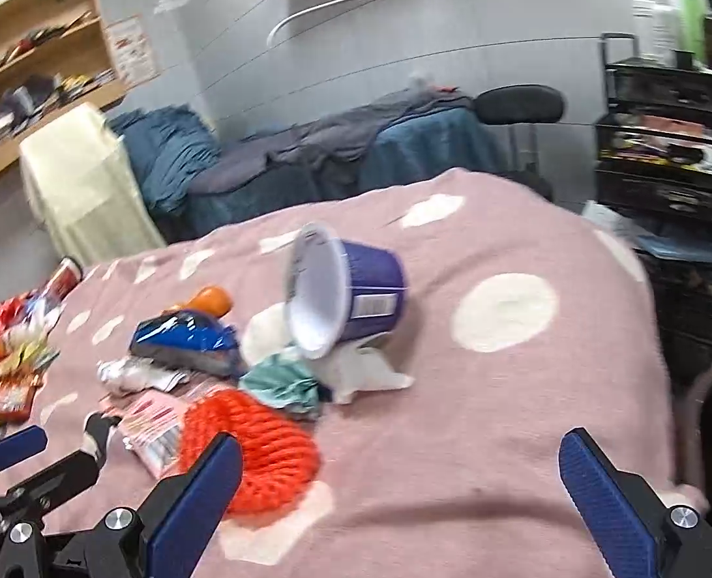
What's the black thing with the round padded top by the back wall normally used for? It's a stool, used for sitting on.
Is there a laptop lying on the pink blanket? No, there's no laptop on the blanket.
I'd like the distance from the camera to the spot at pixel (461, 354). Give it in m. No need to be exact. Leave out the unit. 0.23
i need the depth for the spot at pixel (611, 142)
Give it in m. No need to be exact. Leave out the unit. 0.57
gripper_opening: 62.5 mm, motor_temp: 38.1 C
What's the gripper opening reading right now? 62.5 mm
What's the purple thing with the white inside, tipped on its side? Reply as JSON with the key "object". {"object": "cup"}
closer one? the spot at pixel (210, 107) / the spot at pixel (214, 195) spot at pixel (214, 195)
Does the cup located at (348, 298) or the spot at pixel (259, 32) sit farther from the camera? spot at pixel (259, 32)
